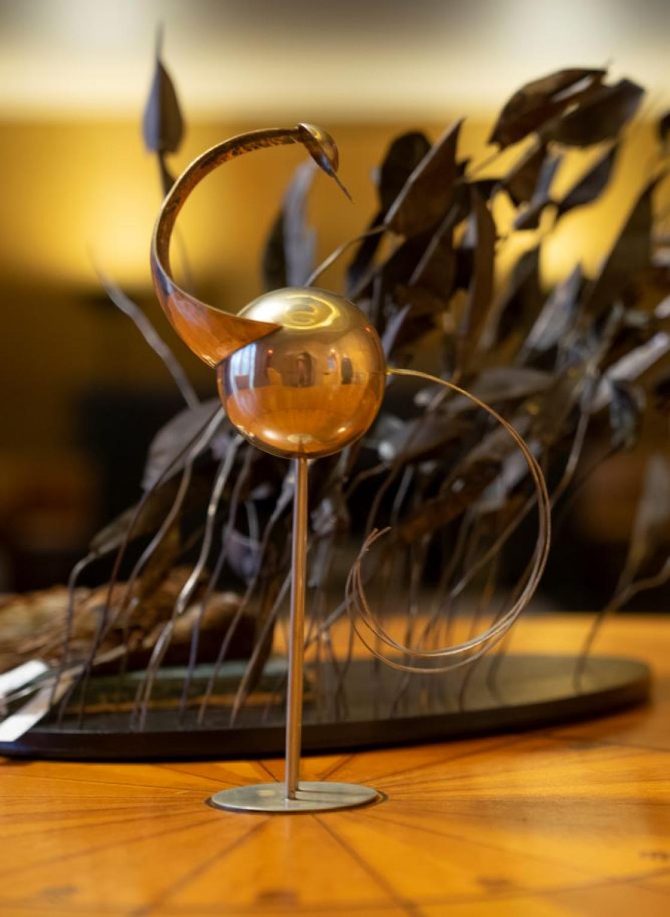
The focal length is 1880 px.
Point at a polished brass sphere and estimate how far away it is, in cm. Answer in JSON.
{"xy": [305, 374], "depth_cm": 80.4}
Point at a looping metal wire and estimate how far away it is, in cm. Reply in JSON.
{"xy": [502, 621], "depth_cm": 86.5}
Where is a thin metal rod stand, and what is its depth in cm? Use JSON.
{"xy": [292, 784], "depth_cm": 85.1}
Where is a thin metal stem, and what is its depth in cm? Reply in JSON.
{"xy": [297, 629], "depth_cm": 84.2}
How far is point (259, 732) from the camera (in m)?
0.955
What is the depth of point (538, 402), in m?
1.086
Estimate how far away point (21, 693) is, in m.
1.001
